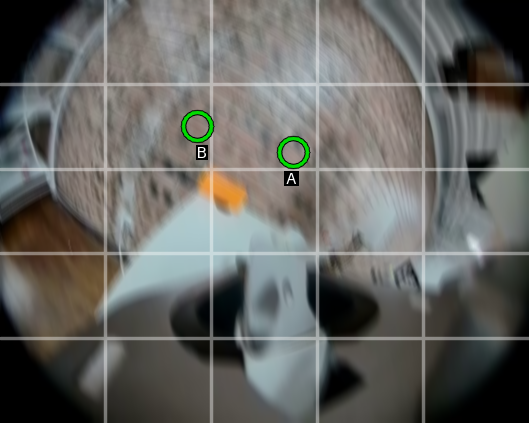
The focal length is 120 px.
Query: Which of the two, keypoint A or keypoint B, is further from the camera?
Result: keypoint A
